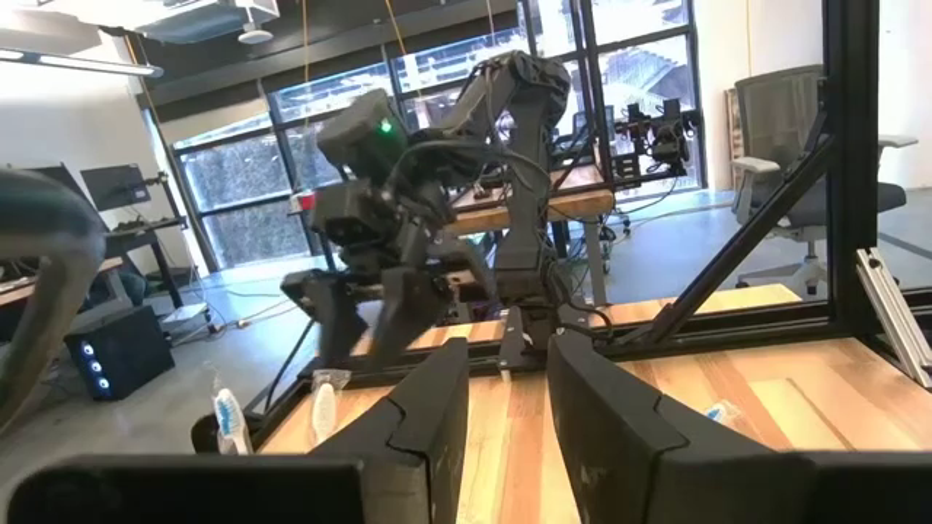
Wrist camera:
- Right or left: which way to slide the gripper toward the toothbrush at 227,412?
[A] right
[B] left
- [B]
- the depth at the toothbrush at 227,412?
[A] 7 inches
[B] 12 inches
- [B]
- My hand camera: how far up or down to the toothbrush at 227,412 from my aim?
[A] down 6 inches
[B] up 6 inches
- [A]
